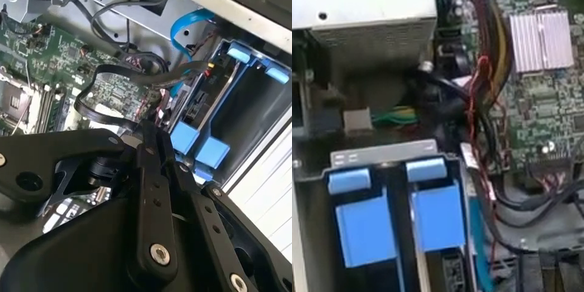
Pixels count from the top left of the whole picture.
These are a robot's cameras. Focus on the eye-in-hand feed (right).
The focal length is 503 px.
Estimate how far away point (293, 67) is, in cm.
21.9
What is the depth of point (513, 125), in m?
0.36
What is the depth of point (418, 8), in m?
0.21
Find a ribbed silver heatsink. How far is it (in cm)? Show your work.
Location: (541, 40)
Opposite edges: (537, 8), (545, 70)
Apparent span = sqrt((545 - 537)**2 + (70 - 8)**2) = 63 px
Physical span ~ 4.5 cm
Distance from the camera = focal length * physical span / apparent span = 503 * 4.5 / 63 = 35.9 cm
